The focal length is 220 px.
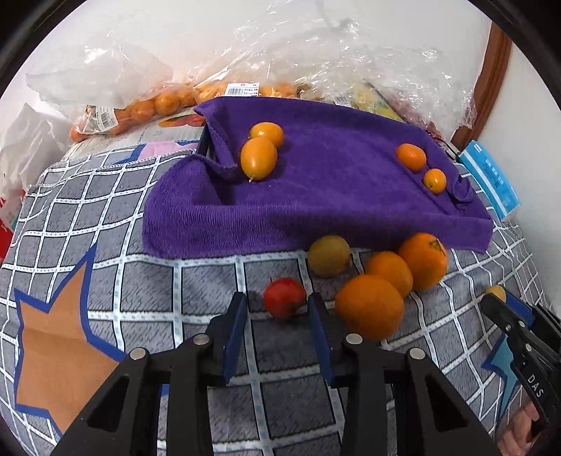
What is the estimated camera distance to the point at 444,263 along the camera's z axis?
121mm

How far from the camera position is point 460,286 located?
0.474ft

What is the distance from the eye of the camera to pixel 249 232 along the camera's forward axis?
128 mm

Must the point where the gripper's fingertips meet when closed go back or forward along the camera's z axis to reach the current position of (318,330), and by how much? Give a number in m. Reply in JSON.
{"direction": "back", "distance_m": 0.043}

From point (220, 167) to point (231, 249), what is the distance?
0.203 feet

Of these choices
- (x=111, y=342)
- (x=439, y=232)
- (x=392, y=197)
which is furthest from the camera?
(x=392, y=197)

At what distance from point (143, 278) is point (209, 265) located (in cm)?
4.5

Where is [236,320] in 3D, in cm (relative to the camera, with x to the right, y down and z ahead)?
(-1.9, 3.5, 9.4)

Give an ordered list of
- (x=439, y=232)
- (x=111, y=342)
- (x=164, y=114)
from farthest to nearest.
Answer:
(x=164, y=114)
(x=439, y=232)
(x=111, y=342)

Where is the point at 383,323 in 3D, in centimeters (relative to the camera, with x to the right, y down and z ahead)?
(5.7, 4.2, 9.9)

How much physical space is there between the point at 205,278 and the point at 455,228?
0.707 feet

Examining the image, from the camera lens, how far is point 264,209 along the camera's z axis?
0.395ft

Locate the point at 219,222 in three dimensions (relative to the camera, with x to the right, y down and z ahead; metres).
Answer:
(-0.032, -0.012, 0.118)

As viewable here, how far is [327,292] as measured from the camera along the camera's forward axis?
0.443 ft

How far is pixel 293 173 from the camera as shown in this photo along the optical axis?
192 millimetres

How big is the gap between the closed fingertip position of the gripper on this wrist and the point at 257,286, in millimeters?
14

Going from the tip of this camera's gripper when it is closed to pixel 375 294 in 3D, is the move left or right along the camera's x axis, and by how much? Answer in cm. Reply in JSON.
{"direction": "right", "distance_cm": 5.2}

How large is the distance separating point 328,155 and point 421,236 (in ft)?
0.449

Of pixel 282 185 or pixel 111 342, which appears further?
pixel 282 185

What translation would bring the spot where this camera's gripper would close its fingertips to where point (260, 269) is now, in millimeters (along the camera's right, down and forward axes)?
(-10, -18, 7)

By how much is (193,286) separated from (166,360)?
65 millimetres

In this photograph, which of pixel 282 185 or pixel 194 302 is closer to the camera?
pixel 194 302

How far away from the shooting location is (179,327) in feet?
0.352

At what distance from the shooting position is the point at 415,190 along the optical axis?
21.0 centimetres

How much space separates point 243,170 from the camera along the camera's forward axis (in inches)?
6.76

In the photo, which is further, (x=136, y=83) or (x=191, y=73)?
(x=191, y=73)

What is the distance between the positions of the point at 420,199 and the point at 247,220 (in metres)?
0.198
